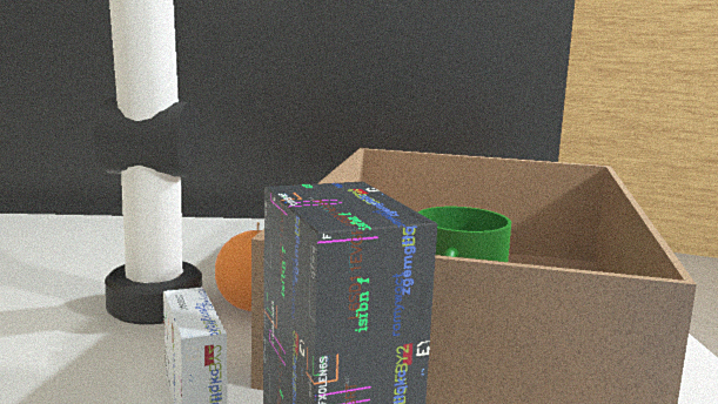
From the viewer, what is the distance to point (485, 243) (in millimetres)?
608

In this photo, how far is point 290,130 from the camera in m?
1.042

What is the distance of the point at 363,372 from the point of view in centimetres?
36.3

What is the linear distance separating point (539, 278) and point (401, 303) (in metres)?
0.156

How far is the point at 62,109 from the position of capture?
39.94 inches

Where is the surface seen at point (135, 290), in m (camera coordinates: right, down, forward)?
(-0.202, 0.080, 0.639)

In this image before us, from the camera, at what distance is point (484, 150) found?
1067mm

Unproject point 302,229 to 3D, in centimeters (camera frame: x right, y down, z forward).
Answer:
(-2.8, 1.4, 35.5)

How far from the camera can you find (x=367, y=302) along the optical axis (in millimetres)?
353

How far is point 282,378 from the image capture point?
40.7 centimetres

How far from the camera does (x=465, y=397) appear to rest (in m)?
0.512

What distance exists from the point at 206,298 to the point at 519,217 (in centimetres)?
46.5

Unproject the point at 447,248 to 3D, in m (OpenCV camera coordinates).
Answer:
(0.075, 0.040, 0.611)

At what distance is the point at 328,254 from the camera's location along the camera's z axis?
33.8 cm
